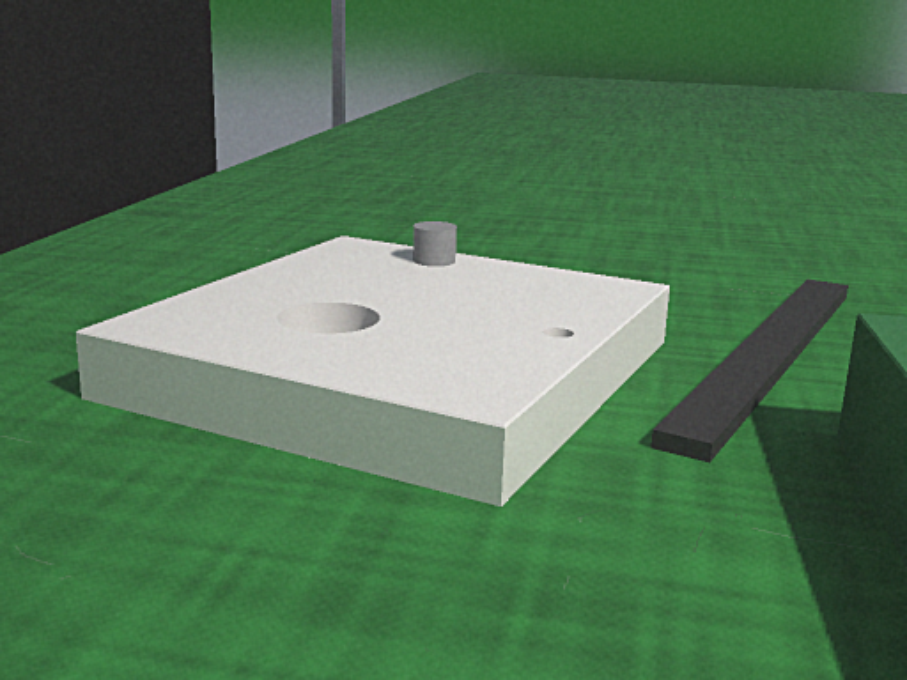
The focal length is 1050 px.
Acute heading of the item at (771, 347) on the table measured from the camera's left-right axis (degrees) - 60°
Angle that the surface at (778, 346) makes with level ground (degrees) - 0°
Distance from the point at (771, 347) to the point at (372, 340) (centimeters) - 11.8 centimetres
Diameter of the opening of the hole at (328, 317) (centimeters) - 2.6 centimetres
